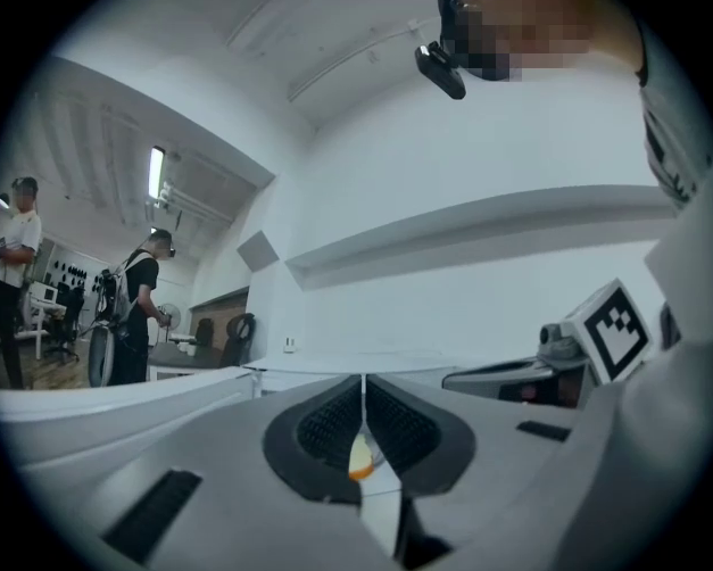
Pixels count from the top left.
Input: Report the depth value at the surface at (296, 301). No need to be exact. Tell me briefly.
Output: The surface at (296, 301) has a depth from the camera of 39 in.
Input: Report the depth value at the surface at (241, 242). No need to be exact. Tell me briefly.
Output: The surface at (241, 242) has a depth from the camera of 41 in.
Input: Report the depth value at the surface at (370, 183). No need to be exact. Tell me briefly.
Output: The surface at (370, 183) has a depth from the camera of 29 in.
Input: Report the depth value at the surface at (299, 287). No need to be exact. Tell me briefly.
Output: The surface at (299, 287) has a depth from the camera of 41 in.
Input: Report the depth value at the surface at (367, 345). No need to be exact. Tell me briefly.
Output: The surface at (367, 345) has a depth from the camera of 28 in.
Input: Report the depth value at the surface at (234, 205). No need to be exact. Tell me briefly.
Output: The surface at (234, 205) has a depth from the camera of 96 in.
